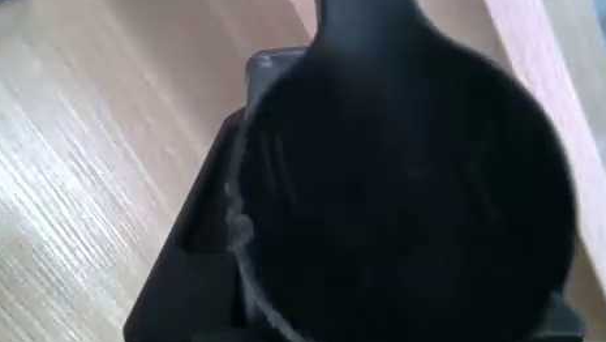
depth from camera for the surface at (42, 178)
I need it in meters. ~0.28 meters.
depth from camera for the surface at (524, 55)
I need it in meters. ~0.25 meters.
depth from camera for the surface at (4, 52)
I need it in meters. ~0.27 meters.
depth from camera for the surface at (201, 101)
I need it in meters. ~0.38 meters.
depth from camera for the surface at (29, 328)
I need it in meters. ~0.26 meters.
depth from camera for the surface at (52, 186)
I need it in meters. ~0.28 meters.
